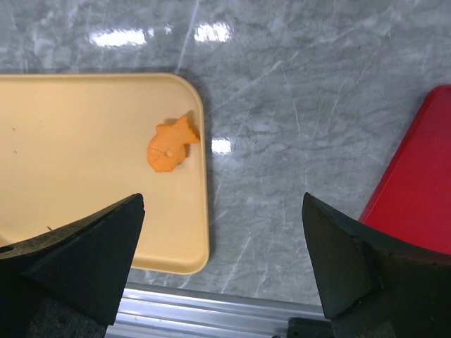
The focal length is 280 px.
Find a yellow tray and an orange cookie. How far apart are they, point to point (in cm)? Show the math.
Yellow tray: at (77, 133), depth ~ 29.2 cm
Orange cookie: at (166, 151), depth ~ 26.3 cm
Offset across the image ~ 10.4 cm
Depth offset = 29.2 - 26.3 = 2.9 cm
Distance = sqrt(offset across the image**2 + depth offset**2) = sqrt(10.4**2 + 2.9**2) = 10.8 cm
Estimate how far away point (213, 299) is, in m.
0.34
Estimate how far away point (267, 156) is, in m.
0.27
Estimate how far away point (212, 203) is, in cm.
29.5
